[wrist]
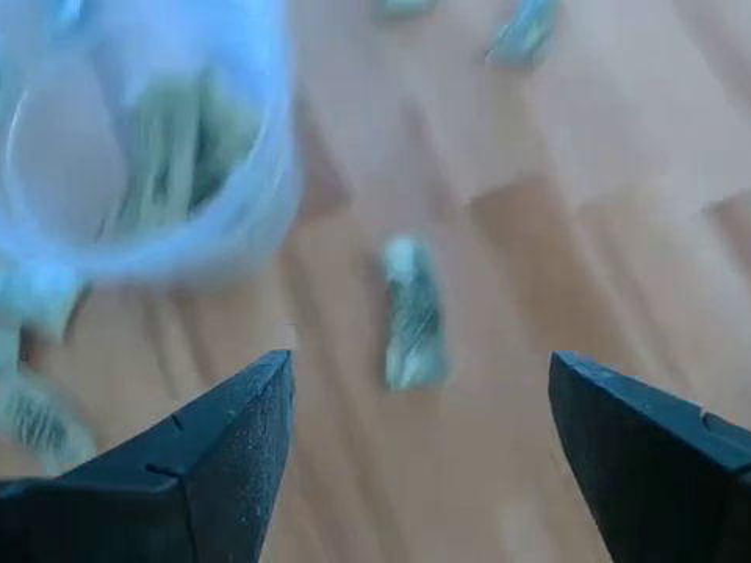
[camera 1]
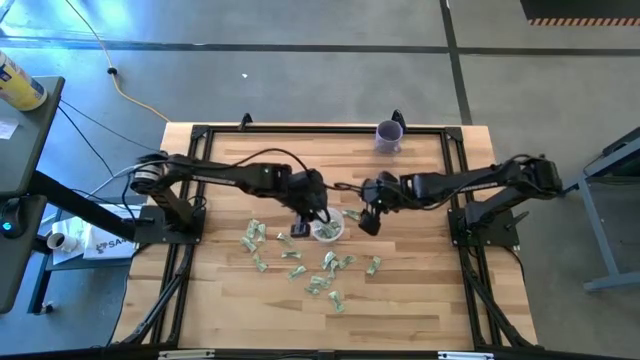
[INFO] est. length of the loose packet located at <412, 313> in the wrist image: 0.060 m
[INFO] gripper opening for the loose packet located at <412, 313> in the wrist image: 0.020 m
